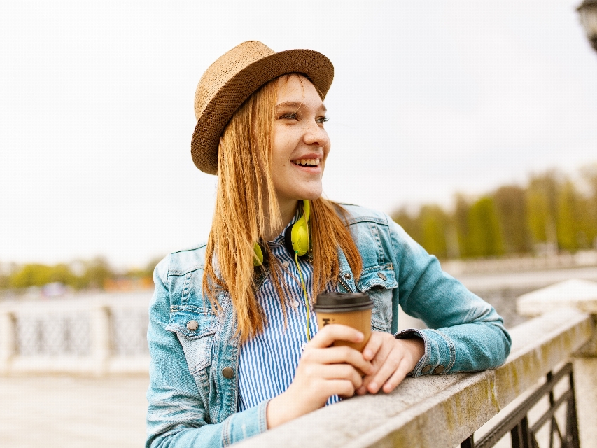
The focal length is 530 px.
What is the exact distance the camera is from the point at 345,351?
42.1 inches

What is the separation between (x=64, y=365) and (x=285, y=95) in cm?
1014

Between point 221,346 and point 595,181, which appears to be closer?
point 221,346

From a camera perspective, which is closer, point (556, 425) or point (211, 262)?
point (211, 262)

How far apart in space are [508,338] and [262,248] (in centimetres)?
83

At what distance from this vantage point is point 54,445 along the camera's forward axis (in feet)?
19.2

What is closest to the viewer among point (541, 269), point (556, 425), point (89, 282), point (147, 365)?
point (556, 425)

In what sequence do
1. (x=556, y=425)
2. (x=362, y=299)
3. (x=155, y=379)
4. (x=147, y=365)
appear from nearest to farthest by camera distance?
(x=362, y=299) < (x=155, y=379) < (x=556, y=425) < (x=147, y=365)

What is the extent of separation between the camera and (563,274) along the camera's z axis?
99.0 ft

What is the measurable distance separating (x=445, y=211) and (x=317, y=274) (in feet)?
192

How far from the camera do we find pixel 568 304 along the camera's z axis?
3131 millimetres

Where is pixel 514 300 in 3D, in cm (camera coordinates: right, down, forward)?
(563, 200, 1369)

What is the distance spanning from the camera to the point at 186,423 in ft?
4.70

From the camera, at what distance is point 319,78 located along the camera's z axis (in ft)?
5.77

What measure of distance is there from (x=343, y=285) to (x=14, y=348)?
1159 centimetres

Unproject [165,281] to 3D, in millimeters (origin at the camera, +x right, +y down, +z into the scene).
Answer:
(-406, 176, 1607)

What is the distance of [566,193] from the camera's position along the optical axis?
41257 mm

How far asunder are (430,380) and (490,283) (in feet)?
87.8

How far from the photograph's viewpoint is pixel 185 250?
171 centimetres

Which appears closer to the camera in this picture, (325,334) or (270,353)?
(325,334)

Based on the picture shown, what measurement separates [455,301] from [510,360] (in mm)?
313

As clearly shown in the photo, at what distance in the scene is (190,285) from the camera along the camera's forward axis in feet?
5.24

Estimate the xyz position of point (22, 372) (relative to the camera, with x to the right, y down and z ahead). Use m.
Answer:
(-5.54, 2.96, 10.58)
